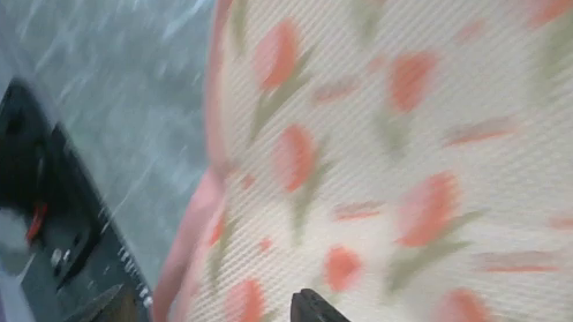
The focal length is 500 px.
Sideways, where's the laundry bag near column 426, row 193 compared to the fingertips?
3.2 inches right
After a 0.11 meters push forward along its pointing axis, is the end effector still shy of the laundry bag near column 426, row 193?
nope
